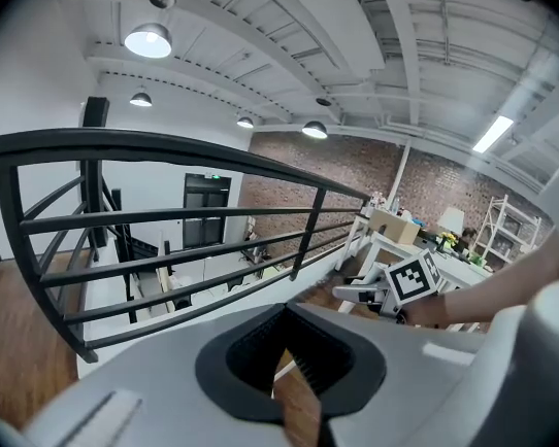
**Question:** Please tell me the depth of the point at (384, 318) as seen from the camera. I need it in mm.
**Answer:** approximately 226 mm

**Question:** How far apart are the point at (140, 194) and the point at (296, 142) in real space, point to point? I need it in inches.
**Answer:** approximately 208.3 in

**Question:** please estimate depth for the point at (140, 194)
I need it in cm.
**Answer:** approximately 400.4 cm

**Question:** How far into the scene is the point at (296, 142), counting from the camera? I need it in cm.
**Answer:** approximately 476.5 cm

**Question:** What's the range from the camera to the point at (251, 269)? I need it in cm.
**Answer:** approximately 84.8 cm

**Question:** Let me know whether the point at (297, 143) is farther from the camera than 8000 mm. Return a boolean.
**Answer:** false

